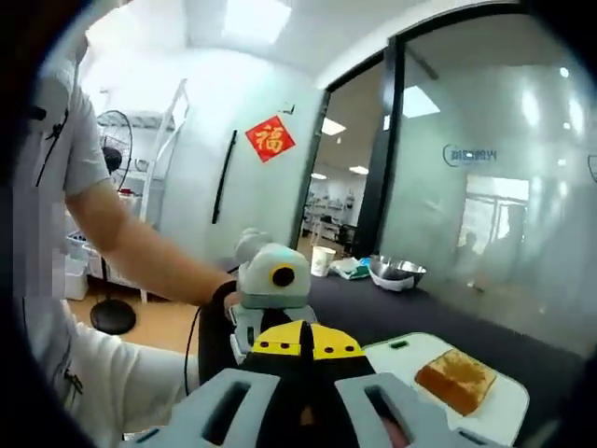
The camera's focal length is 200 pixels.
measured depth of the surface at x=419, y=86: 0.7m
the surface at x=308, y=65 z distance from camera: 1.4m
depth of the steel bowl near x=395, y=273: 0.5m
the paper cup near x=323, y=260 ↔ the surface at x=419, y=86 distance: 1.0m
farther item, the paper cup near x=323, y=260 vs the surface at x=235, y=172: the surface at x=235, y=172
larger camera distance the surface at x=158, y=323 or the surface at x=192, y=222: the surface at x=192, y=222
